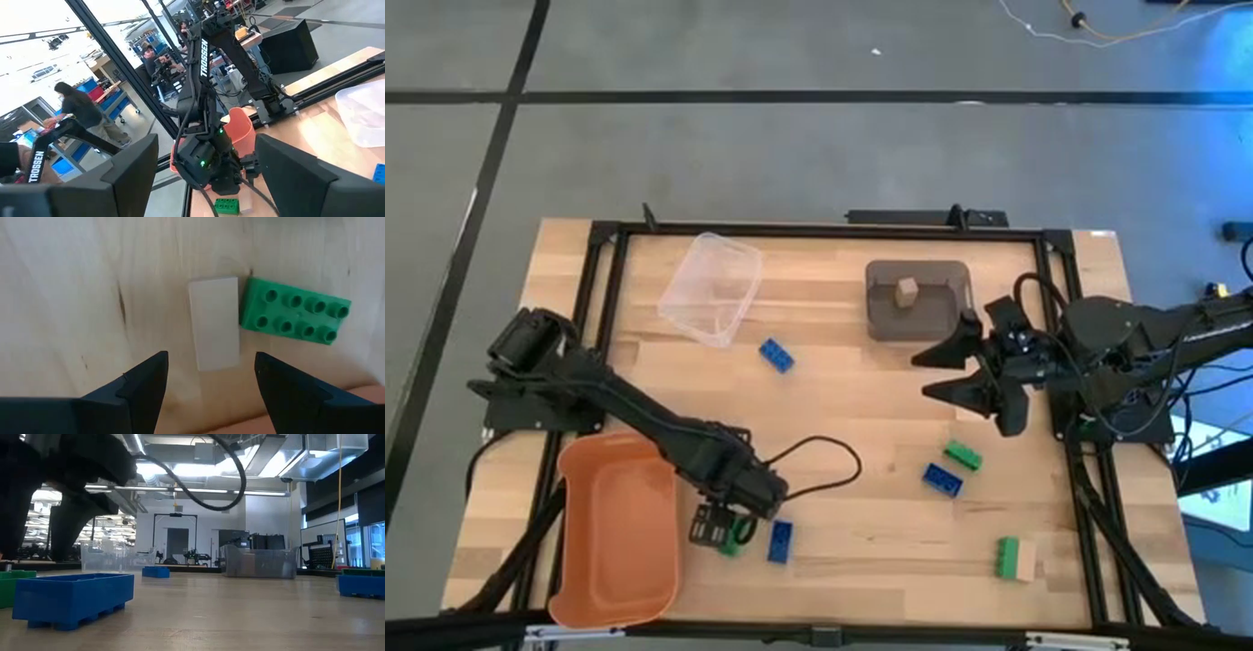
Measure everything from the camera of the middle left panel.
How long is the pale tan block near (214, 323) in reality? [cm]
8.3 cm
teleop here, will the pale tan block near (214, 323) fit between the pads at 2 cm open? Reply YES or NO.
NO
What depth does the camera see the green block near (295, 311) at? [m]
0.151 m
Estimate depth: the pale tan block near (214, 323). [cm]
16.5 cm
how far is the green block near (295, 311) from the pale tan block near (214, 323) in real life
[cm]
6.4 cm
